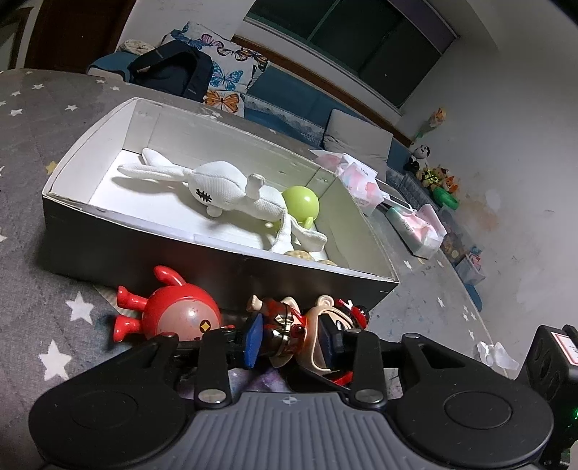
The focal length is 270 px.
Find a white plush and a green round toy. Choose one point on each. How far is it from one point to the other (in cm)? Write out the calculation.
White plush: at (217, 185), depth ≈ 23.8 cm
Green round toy: at (302, 201), depth ≈ 29.5 cm
Gap in the image plane ≈ 8.1 cm
Depth gap = 29.5 - 23.8 = 5.7 cm
Total distance = √(gap in the image plane² + depth gap²) = √(8.1² + 5.7²) = 9.9 cm
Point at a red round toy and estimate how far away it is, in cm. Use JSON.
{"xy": [179, 307], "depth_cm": 13.4}
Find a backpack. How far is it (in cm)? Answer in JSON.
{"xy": [177, 69], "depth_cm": 92.3}
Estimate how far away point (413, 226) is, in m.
0.520
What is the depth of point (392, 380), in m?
0.242
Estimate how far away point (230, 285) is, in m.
0.174
